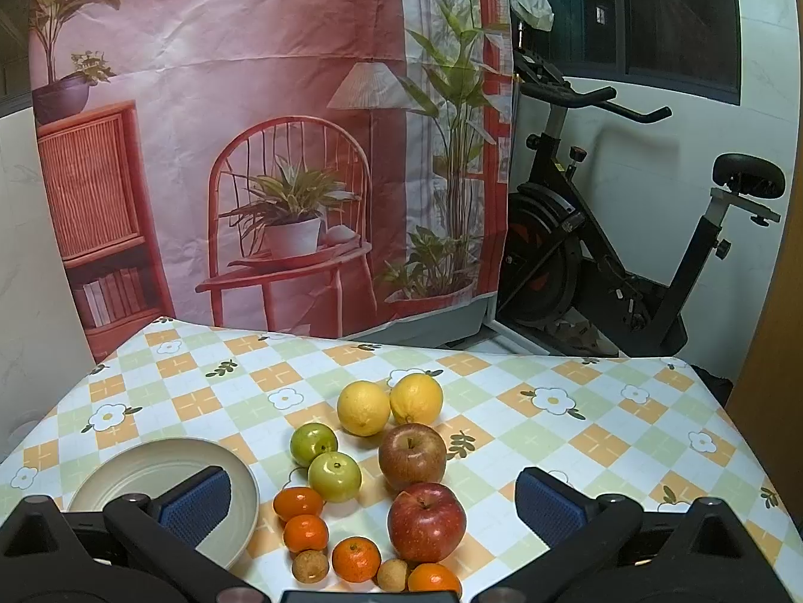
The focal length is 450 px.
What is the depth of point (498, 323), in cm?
155.6
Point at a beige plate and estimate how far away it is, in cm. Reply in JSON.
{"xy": [151, 467], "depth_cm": 42.2}
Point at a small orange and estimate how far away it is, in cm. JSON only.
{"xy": [354, 558], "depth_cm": 31.7}
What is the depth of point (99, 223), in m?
0.758
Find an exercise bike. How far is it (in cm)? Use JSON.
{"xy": [547, 274], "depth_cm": 140.3}
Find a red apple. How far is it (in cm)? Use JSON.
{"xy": [427, 518], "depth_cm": 31.5}
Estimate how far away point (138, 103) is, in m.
0.692
